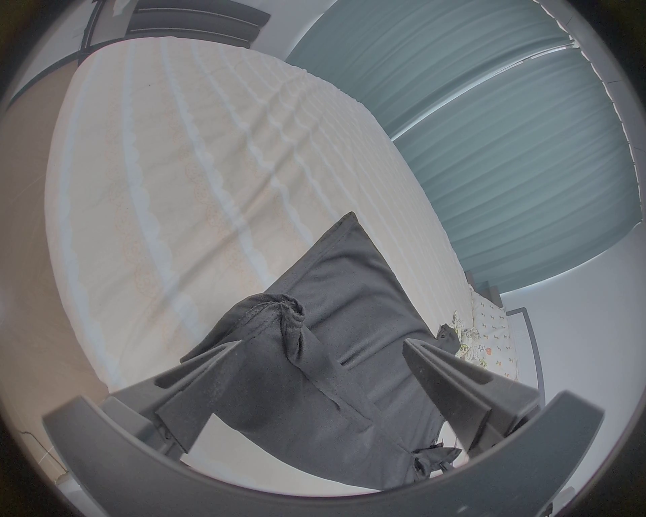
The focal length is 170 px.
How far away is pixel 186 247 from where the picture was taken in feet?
0.40

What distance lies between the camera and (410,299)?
0.35m

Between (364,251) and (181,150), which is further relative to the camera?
(364,251)

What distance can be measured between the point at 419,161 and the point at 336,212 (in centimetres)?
145.5

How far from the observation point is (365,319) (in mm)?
224

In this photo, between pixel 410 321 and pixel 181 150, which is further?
pixel 410 321

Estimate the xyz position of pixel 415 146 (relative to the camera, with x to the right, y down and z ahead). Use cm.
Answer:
(77.0, -93.1, 119.4)

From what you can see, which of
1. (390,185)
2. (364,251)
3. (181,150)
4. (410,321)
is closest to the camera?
(181,150)

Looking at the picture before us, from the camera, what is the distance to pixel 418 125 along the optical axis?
3.582 ft

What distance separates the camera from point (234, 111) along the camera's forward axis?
20.1cm

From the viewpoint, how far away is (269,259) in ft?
0.57

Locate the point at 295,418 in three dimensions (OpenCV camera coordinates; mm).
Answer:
(-24, 143, 121)

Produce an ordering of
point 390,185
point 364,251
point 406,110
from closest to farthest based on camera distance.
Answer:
point 364,251, point 390,185, point 406,110

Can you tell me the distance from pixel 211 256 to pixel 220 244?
0.047 feet

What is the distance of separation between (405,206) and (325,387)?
0.59 m

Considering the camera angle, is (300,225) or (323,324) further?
(300,225)

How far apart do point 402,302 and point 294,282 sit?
0.23m

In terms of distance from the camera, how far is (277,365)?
0.13m

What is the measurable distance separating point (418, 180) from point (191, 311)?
1690 millimetres

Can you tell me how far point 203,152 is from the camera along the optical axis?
0.15 m

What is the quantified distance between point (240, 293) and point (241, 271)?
0.02 meters

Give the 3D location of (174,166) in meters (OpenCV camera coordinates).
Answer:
(-0.148, -0.092, 0.130)

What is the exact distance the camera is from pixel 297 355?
142 mm
